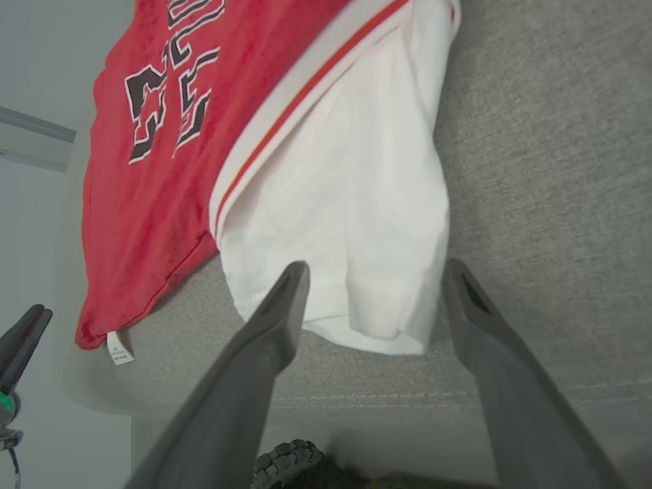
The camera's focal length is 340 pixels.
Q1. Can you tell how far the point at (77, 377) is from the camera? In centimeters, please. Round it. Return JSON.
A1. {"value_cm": 44}

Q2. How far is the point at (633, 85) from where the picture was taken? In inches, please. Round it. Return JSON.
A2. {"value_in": 3}

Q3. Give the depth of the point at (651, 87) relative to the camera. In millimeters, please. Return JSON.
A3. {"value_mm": 74}

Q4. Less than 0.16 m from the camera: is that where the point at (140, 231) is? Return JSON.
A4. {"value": false}

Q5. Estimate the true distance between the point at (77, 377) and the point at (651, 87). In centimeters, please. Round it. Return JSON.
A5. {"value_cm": 58}

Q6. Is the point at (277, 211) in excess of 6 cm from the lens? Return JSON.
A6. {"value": true}

